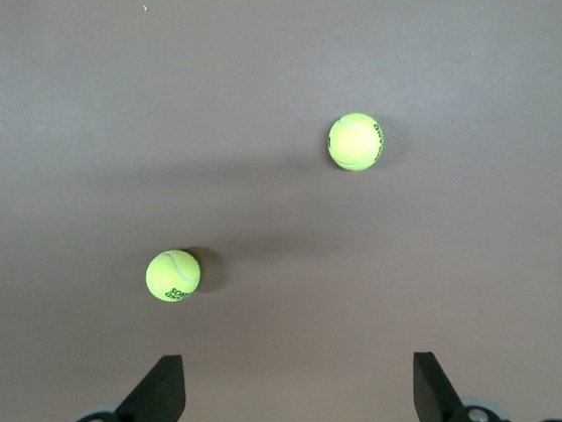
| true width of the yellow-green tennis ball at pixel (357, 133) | 0.063 metres. |
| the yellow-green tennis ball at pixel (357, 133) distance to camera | 0.445 metres. |
